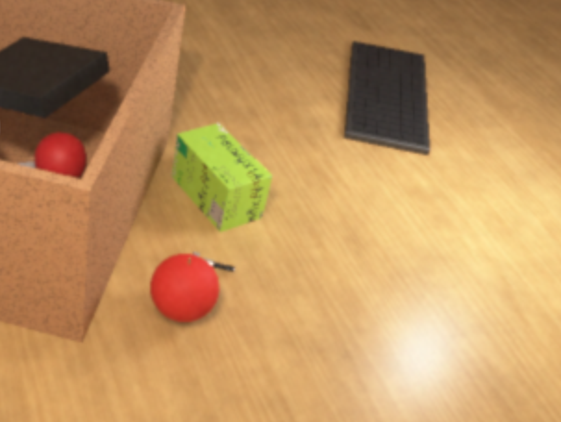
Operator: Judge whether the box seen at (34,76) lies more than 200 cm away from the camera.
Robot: No.
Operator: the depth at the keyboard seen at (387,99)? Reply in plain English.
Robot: Estimated at 134 cm.
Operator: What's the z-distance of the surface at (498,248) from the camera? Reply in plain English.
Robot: That's 113 cm.
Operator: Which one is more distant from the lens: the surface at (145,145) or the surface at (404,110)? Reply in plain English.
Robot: The farther one is the surface at (404,110).
